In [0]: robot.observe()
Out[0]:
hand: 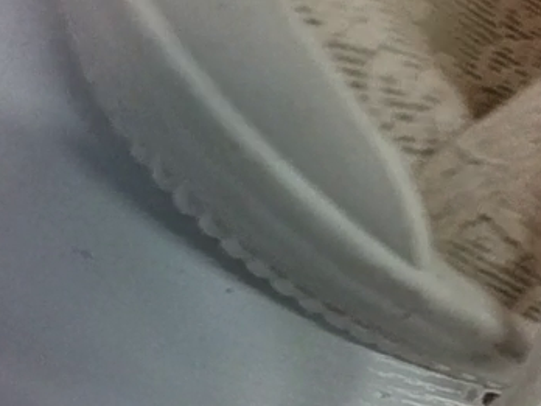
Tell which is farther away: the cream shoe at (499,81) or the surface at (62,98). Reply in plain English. It's the surface at (62,98).
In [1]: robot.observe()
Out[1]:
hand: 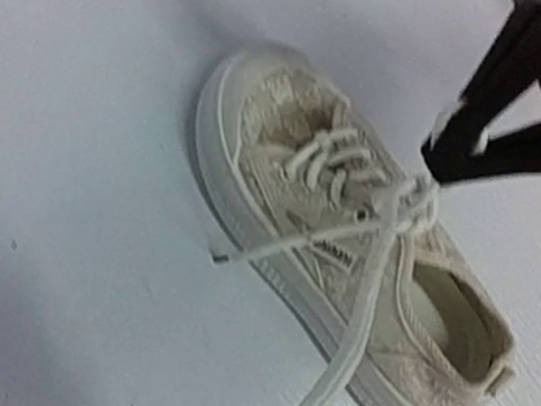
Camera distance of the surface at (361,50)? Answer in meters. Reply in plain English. Maybe 0.37 m.
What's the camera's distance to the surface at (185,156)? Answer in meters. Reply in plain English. Somewhere near 0.32 m.
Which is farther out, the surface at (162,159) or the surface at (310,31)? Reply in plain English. It would be the surface at (310,31).
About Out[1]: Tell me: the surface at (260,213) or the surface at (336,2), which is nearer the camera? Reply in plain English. The surface at (260,213) is closer to the camera.
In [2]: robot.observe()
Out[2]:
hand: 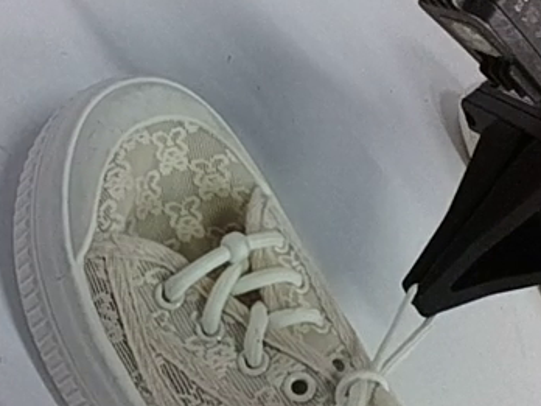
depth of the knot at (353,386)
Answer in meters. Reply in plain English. It's roughly 0.16 m from the lens.
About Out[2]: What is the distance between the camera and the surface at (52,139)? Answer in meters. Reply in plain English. About 0.17 m from the camera.
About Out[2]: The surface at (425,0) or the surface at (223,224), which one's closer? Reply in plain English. It looks like the surface at (425,0) is nearer.
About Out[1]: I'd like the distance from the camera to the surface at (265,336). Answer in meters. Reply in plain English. I'd say 0.29 m.
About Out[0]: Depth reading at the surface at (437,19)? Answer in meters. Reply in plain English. Close to 0.06 m.
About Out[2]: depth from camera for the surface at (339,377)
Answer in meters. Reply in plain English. 0.17 m from the camera.
